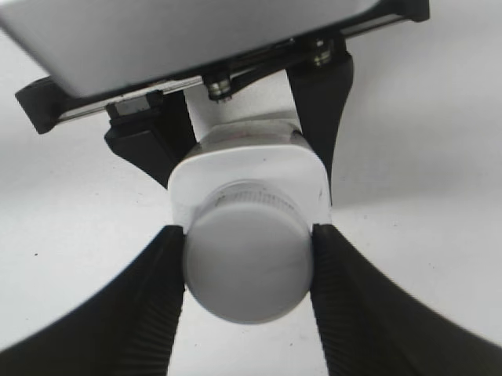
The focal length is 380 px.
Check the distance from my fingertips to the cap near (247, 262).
It measures 1.4 centimetres.
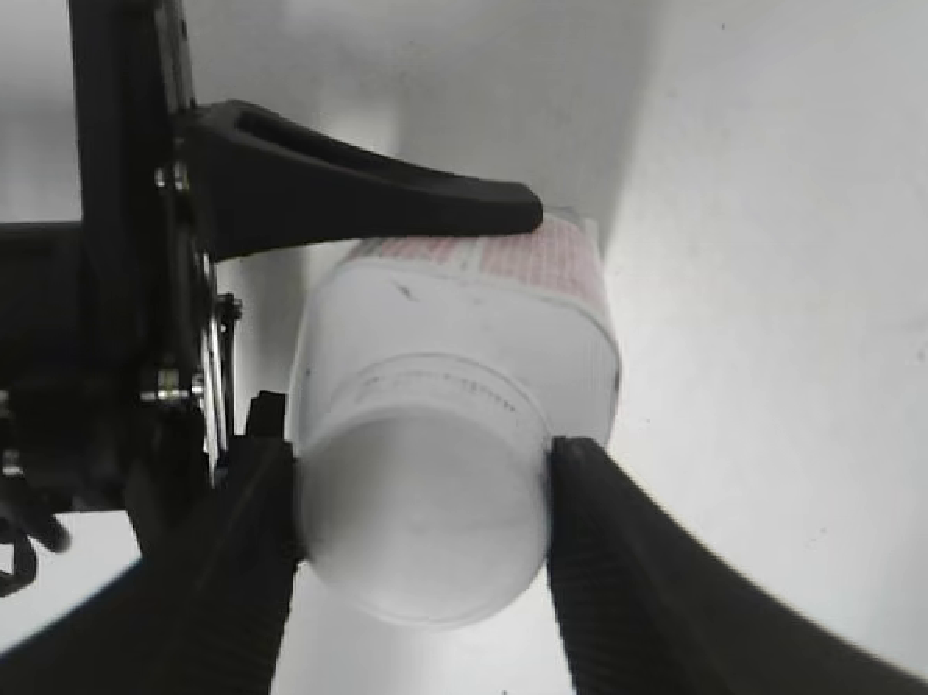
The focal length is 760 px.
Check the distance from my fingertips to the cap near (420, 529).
It measures 1.5 centimetres.
